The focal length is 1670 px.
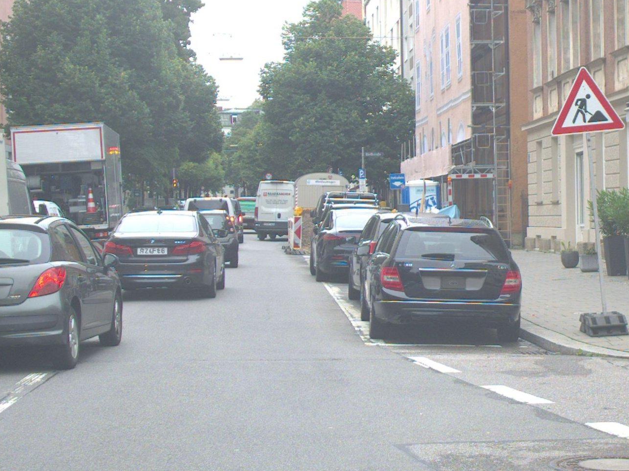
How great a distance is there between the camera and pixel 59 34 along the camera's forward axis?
210ft

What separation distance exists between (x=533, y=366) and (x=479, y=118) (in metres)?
39.7

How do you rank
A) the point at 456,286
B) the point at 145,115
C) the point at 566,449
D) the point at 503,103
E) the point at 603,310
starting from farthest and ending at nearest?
the point at 145,115 → the point at 503,103 → the point at 603,310 → the point at 456,286 → the point at 566,449

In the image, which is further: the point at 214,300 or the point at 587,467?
the point at 214,300

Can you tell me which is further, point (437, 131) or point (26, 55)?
point (437, 131)

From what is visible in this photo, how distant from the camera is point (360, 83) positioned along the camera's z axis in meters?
79.4

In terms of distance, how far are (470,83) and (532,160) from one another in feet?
17.6

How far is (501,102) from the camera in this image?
53869 millimetres

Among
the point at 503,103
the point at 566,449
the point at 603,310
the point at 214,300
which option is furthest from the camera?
the point at 503,103

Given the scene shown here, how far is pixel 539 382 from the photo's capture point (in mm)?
14795

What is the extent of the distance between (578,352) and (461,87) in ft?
141

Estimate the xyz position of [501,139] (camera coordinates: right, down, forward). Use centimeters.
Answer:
(625, -320, 5587)

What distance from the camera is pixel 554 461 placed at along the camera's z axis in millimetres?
9979

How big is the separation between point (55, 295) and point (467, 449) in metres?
6.15

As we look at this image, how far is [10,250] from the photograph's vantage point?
15.6m

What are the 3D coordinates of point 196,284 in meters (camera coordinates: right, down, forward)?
(-1.88, 0.78, 26.66)

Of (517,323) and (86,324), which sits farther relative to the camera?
(517,323)

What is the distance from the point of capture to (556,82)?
49.3m

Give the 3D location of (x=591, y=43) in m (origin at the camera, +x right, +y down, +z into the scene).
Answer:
(7.10, -4.91, 42.72)

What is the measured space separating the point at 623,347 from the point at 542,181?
36.6m

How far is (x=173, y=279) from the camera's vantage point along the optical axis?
26.5 metres

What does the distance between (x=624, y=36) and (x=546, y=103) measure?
11.7 metres

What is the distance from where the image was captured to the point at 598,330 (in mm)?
19052
